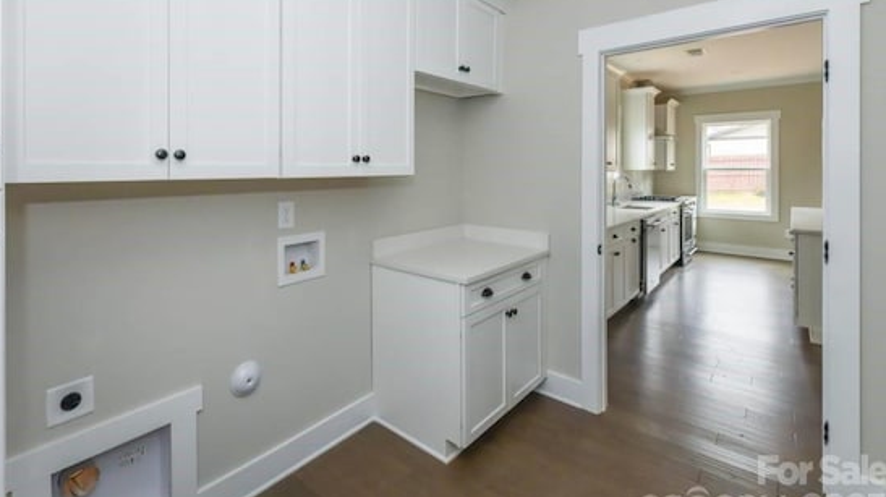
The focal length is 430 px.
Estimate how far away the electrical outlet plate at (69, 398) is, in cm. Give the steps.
Edges: (45, 409), (94, 392)
Actual size ≈ 16.1 cm
Size in pixels = sqrt((94 - 45)^2 + (409 - 392)^2) = 52 px
Distance from the camera = focal length * actual size / size in pixels = 430 * 16.1 / 52 = 133.1 cm
